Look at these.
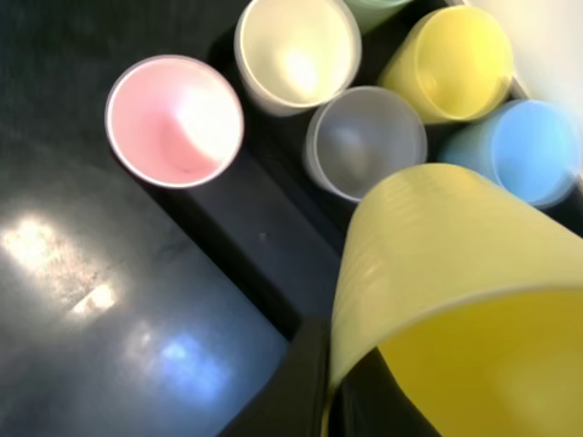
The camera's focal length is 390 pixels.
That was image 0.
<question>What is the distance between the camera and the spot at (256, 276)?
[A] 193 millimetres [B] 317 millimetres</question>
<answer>B</answer>
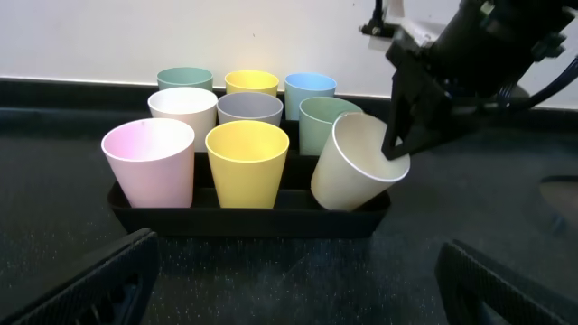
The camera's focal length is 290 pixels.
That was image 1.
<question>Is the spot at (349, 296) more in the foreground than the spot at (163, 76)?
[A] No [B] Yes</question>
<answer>B</answer>
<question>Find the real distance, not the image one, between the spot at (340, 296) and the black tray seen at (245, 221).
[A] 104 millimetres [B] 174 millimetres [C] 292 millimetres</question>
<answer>A</answer>
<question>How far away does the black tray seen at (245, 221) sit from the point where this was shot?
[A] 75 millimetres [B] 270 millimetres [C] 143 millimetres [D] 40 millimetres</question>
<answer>B</answer>
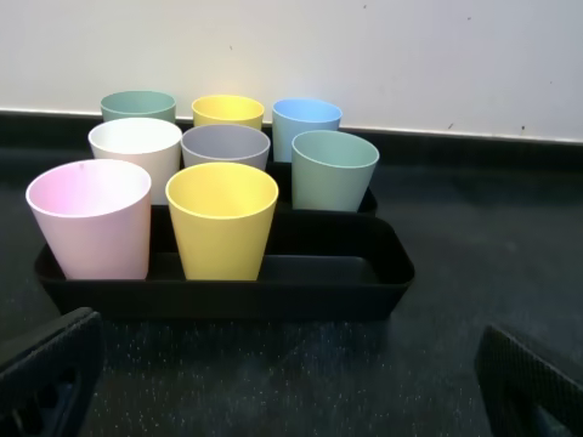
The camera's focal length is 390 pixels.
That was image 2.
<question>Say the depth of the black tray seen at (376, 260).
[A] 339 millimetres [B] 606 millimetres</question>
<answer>A</answer>
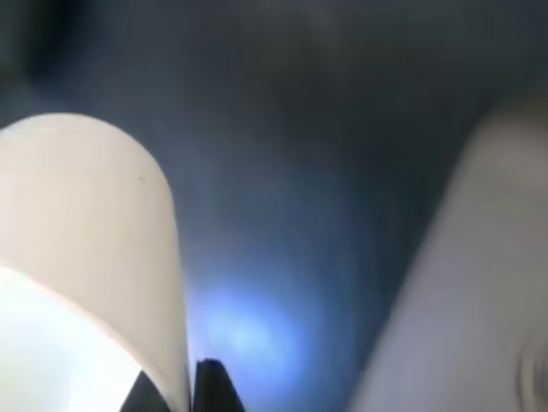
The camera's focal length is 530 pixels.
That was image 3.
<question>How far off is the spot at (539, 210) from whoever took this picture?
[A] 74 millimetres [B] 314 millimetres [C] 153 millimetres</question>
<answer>B</answer>
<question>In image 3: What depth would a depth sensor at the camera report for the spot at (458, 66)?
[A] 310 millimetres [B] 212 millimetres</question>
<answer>A</answer>
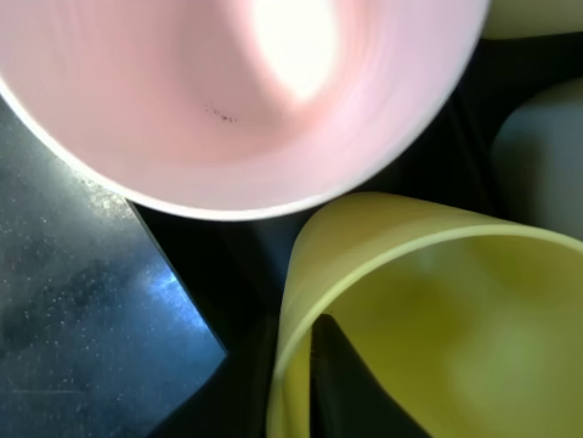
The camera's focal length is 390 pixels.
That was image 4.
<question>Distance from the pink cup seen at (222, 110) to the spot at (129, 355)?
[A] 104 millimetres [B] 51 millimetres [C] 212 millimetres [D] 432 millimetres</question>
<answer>A</answer>
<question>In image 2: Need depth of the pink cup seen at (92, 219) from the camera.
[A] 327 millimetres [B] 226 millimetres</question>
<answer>B</answer>
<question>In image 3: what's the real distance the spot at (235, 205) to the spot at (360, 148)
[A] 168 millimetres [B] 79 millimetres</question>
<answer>B</answer>
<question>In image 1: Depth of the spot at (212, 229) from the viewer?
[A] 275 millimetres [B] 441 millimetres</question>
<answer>A</answer>
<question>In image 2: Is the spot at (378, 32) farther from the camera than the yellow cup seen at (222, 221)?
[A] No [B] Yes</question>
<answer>B</answer>
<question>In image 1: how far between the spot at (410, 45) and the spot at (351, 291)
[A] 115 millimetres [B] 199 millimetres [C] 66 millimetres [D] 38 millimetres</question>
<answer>B</answer>
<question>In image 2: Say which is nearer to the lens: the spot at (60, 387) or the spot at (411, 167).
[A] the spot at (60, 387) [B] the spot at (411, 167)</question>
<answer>A</answer>
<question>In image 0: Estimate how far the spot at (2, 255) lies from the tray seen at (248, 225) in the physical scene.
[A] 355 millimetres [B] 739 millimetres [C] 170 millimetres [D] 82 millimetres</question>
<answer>C</answer>
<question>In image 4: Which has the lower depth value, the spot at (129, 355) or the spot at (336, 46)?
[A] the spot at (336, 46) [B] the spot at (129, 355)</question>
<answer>A</answer>
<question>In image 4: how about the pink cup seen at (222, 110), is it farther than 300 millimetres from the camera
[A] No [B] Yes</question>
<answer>A</answer>
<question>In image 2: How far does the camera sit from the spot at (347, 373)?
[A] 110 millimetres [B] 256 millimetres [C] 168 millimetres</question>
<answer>B</answer>
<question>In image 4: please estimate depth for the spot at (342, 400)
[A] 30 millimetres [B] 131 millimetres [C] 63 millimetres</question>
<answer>C</answer>
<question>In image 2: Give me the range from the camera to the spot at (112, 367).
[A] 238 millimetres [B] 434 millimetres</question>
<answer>A</answer>
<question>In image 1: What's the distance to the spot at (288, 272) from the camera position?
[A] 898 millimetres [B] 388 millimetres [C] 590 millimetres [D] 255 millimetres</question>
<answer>D</answer>
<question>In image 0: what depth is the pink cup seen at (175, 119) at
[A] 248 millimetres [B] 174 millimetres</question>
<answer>A</answer>
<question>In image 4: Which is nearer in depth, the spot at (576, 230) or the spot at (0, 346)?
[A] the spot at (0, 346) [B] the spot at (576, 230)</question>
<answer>B</answer>
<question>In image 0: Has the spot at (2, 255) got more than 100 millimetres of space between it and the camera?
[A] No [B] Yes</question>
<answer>B</answer>
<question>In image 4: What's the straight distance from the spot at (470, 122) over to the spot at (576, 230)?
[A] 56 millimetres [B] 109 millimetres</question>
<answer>A</answer>
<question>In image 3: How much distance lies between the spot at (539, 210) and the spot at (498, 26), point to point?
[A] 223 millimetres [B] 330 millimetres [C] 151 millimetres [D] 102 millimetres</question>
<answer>D</answer>
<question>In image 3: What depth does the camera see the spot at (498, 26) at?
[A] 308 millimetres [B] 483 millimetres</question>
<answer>A</answer>
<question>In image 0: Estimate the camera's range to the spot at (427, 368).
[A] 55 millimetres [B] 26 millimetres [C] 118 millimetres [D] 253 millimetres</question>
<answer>C</answer>
